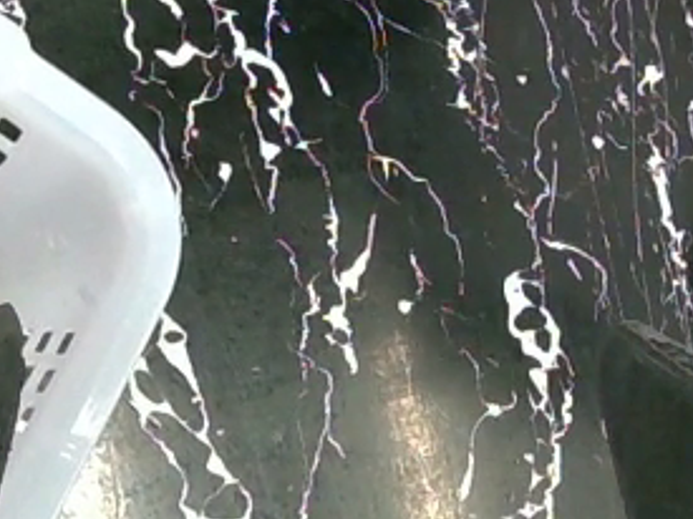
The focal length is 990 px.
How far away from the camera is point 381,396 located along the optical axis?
386mm

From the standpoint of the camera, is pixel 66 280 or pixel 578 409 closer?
pixel 66 280

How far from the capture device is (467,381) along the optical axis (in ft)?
1.333

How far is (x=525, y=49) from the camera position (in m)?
0.453

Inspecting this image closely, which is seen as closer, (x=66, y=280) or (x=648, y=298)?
(x=66, y=280)

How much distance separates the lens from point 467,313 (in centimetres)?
41.2

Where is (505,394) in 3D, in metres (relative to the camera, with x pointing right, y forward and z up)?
(0.066, 0.414, -0.056)

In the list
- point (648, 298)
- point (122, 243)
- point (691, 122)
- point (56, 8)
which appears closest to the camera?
point (122, 243)

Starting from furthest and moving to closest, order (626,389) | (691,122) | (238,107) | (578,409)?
(691,122) → (578,409) → (238,107) → (626,389)

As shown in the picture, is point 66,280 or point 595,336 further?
point 595,336

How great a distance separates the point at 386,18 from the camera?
419 mm

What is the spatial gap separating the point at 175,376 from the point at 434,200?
13.5 centimetres

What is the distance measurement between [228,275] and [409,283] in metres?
0.078

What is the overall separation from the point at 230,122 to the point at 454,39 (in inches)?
4.65

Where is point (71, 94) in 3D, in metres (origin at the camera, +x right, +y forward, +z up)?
(-0.068, 0.239, 0.041)

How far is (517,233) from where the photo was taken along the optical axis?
432 mm

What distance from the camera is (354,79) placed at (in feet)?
1.333

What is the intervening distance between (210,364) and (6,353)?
21.8 cm

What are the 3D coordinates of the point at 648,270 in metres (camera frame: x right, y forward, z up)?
(0.142, 0.464, -0.005)

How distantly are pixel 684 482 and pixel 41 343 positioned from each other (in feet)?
0.598

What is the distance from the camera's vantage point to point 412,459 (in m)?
0.388

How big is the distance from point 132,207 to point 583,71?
289 millimetres

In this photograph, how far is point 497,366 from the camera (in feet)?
1.359
